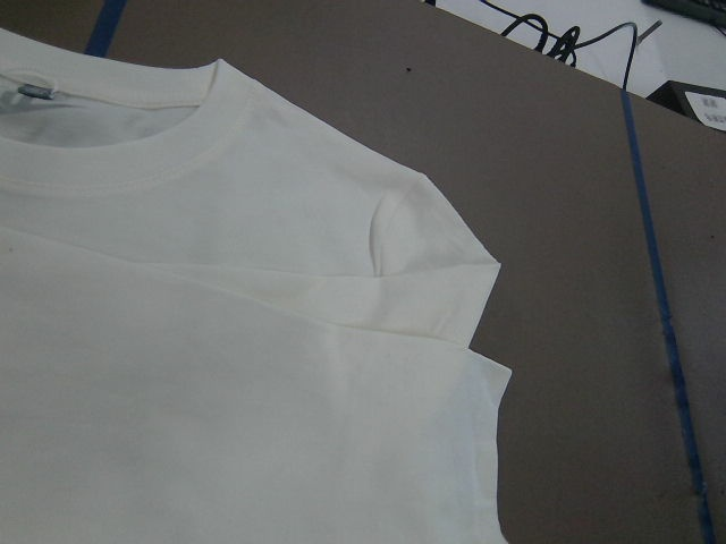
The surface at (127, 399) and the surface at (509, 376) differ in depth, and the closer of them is the surface at (127, 399).
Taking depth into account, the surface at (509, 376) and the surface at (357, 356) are 9.6 cm apart.
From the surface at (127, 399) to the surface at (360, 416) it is 10.8 cm.
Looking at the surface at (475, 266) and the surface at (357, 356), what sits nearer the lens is the surface at (357, 356).
